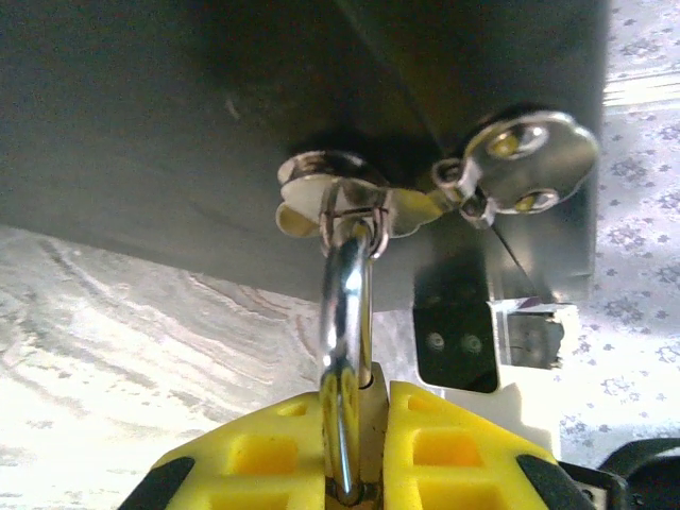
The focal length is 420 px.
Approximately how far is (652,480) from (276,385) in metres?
0.18

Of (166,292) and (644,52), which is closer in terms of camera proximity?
(166,292)

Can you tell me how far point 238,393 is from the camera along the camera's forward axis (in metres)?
0.16

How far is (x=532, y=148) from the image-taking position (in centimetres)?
5.4

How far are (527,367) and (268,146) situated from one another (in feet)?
0.50

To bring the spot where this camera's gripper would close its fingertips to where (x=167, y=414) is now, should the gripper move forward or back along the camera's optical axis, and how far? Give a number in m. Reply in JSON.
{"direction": "forward", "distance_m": 0.044}

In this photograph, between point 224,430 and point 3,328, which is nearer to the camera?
point 224,430

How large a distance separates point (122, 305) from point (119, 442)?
1.61 inches

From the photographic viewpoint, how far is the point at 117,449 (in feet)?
0.40

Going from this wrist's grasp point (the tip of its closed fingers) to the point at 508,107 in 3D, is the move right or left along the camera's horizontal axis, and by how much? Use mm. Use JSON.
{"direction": "right", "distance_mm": 19}

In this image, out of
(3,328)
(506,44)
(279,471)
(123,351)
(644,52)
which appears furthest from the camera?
(644,52)

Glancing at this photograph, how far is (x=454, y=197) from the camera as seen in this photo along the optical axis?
6.2cm

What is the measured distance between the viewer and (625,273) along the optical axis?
63.3cm

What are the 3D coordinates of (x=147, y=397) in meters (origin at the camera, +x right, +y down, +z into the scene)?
(-0.062, 0.045, 0.130)

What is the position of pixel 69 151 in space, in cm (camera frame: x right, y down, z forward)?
(-4.5, -1.7, 6.7)

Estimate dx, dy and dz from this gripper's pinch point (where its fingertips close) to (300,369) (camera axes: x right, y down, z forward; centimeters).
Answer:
(-2.3, 1.9, 10.5)

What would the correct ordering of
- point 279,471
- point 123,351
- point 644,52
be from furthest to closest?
point 644,52 → point 123,351 → point 279,471

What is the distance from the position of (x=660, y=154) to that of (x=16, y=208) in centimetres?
81.9

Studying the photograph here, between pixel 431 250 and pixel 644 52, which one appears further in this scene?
pixel 644 52

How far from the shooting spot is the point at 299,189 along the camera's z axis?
0.07 m

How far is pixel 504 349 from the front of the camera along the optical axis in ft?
0.56

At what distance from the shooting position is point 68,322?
0.11 metres

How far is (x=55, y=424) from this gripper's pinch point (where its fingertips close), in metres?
0.08

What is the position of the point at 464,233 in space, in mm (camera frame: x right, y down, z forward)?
(28, -5, 98)

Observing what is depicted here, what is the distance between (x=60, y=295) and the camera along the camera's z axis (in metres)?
0.11

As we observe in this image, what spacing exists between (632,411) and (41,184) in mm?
722

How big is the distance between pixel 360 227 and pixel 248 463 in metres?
0.04
